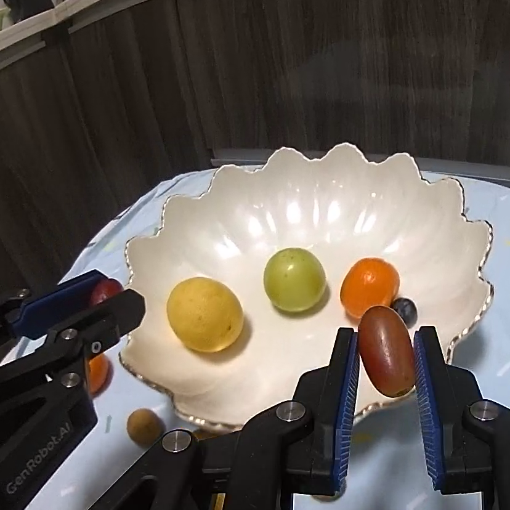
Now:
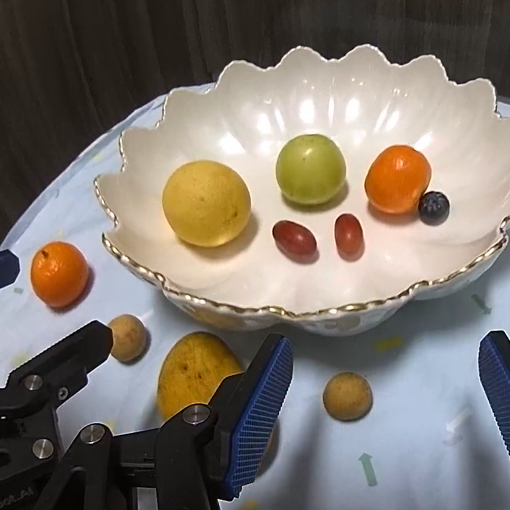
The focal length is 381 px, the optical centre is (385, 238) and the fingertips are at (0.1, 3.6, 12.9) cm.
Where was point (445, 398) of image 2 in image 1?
[405, 484]
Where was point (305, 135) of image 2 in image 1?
[287, 250]
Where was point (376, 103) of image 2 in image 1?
[355, 205]
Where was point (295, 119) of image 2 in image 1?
[284, 220]
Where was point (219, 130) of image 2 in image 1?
[215, 234]
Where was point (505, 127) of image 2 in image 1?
[469, 233]
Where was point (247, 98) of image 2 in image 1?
[238, 201]
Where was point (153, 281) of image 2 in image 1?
[164, 395]
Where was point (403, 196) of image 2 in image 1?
[373, 306]
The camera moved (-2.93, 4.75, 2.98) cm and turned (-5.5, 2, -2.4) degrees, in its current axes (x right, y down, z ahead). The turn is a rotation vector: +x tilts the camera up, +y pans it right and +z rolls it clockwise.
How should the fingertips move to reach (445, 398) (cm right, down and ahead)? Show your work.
In image 1: (405, 484)
Lens distortion: large, but it mostly cancels out here
Corrected for the turn = (405, 484) rotated by (5.5, -2, 2.4) degrees = (382, 435)
Parallax in x = 382 - 445 = -63 px
Pixels from centre = 382 - 385 = -3 px
Depth = (focal length × move right - pixels from centre × move ahead) / parallax = (381 × (-2.93) - (-3) × 2.98) / (-63) = (-1116.33 - (-8.94)) / (-63) = -1107.39 / (-63) = 17.6 cm
Right of the camera ≈ 3.0 cm
Down from the camera ≈ 8.0 cm
Offset = (right, down, depth) - fingertips = (3.0, 8.0, 17.6) - (0.1, 3.6, 12.9) = (2.9, 4.4, 4.7) cm
Between the fingers? no
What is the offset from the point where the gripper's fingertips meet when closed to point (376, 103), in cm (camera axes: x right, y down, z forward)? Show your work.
In image 1: (355, 205)
Lens distortion: too large to triangulate
Estimated depth ≈ 31.6 cm
Right of the camera ≈ -0.8 cm
Down from the camera ≈ -11.7 cm
Offset = (right, down, depth) - fingertips = (-0.8, -11.7, 31.6) - (0.1, 3.6, 12.9) = (-0.9, -15.3, 18.7) cm
Between the fingers? no
